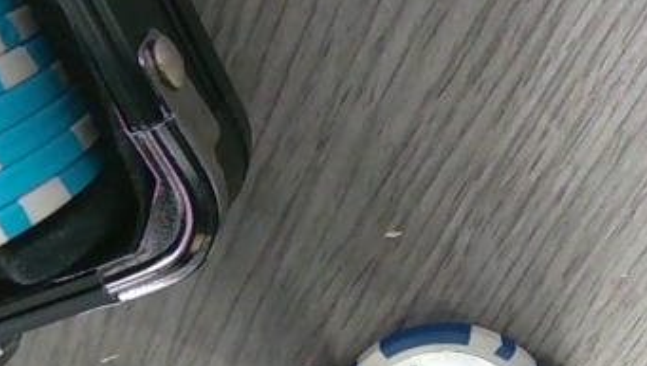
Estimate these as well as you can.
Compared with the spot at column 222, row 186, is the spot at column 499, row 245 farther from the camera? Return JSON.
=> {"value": true}
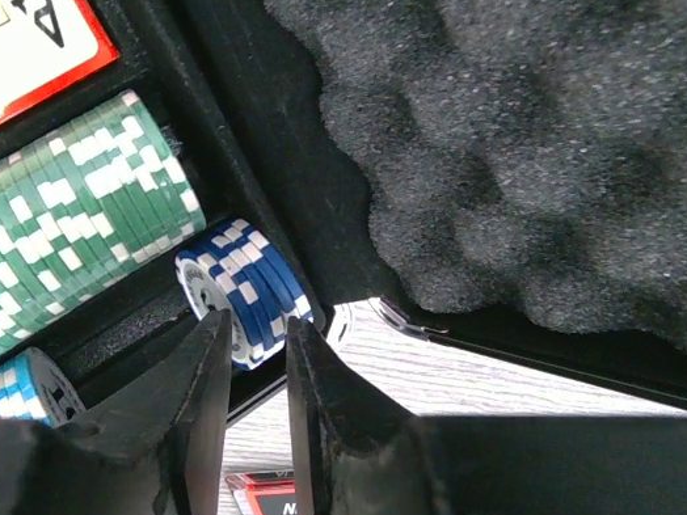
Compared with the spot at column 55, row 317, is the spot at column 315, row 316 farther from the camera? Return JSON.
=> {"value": true}
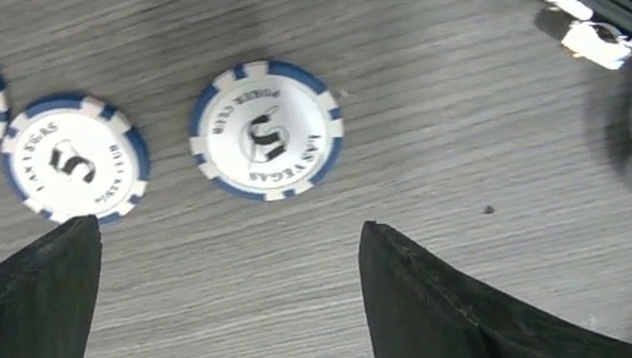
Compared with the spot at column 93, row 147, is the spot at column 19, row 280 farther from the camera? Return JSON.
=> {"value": false}
